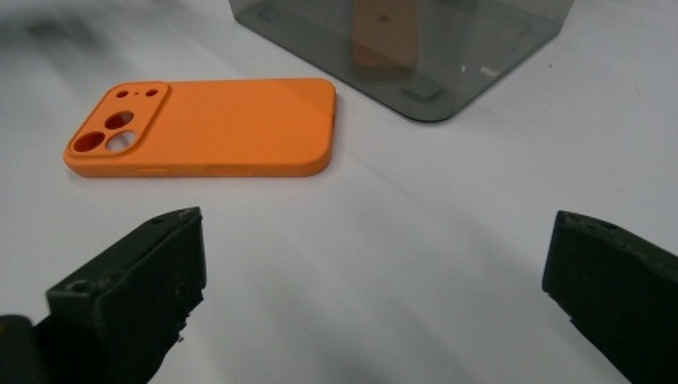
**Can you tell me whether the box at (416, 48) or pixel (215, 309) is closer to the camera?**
pixel (215, 309)

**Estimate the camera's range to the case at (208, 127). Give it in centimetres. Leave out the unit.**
19.8

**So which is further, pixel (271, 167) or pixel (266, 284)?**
pixel (271, 167)

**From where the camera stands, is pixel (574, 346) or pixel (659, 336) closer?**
pixel (659, 336)

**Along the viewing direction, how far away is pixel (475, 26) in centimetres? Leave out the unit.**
26.7

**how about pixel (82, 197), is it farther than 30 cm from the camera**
Nope.

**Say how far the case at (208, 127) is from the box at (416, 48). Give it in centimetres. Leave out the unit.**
15.6

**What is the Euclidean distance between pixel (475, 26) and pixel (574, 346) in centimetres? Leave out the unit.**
23.3

